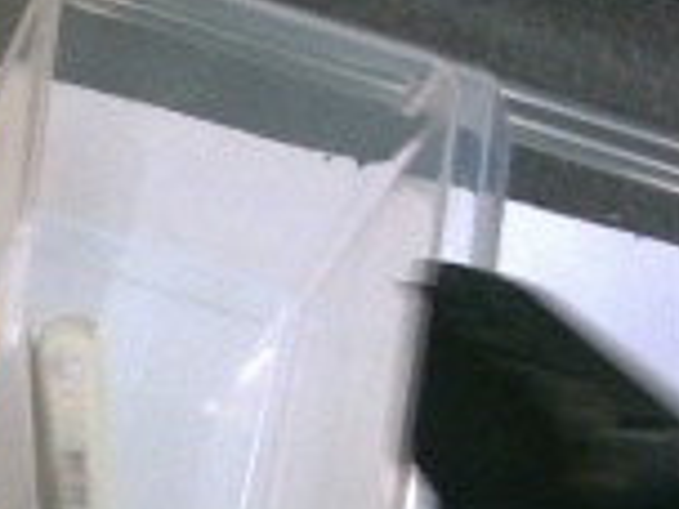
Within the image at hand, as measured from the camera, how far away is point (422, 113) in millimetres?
170

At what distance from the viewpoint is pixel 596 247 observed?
416 mm

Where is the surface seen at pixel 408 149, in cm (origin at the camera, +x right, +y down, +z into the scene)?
(1.1, -1.8, 17.5)

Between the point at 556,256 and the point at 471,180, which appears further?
the point at 556,256

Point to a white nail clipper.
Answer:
(78, 506)

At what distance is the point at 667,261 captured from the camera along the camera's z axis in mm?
422

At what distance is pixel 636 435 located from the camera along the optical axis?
79 millimetres

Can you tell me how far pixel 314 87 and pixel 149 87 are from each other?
30mm

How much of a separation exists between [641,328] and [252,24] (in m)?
0.280

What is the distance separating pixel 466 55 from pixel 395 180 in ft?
3.906

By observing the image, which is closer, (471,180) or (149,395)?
(471,180)

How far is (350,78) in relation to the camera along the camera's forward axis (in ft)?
0.550

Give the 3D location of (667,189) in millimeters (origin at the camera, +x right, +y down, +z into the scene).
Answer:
(387, -77, 1324)

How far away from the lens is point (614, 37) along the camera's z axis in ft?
4.687

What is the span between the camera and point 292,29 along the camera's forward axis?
0.162 m

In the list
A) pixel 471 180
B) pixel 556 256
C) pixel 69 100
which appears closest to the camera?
pixel 471 180

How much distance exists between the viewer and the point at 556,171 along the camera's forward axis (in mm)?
1291

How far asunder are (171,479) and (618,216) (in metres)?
1.047
